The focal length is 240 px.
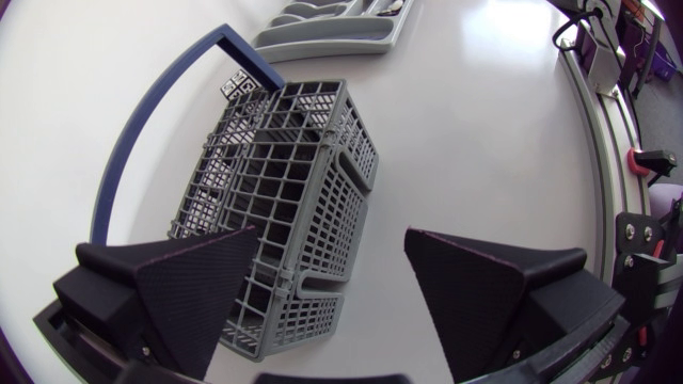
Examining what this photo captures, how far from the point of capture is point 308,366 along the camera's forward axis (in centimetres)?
19.7

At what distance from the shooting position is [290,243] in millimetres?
139

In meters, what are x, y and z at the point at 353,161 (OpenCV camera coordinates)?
(0.019, -0.011, 0.208)

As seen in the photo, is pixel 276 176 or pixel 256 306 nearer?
pixel 256 306

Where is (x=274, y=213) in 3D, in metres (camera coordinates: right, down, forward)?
(-0.038, 0.027, 0.157)

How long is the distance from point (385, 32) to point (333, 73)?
0.126 m

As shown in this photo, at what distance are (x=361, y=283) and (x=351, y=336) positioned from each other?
2.26 inches

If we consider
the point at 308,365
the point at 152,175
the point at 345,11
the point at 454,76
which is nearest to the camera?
the point at 308,365

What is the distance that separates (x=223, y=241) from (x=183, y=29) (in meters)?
0.794

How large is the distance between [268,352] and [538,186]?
0.282 m

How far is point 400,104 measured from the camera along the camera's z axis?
0.303 meters

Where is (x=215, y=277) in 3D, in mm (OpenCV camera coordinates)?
(-38, 34, 67)

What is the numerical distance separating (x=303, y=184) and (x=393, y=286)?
5.42 inches

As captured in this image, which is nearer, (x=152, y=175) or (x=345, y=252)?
(x=345, y=252)

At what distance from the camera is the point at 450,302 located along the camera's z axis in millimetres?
65

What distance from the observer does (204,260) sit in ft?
0.205

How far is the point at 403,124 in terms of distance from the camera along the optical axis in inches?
11.31

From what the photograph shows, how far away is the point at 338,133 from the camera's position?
178 millimetres

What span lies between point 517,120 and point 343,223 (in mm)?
239

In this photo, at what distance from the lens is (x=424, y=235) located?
0.288ft

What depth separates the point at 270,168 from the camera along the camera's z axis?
17.6 centimetres

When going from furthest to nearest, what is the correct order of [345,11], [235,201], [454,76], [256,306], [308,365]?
1. [345,11]
2. [454,76]
3. [308,365]
4. [235,201]
5. [256,306]

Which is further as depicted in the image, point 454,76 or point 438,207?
point 454,76
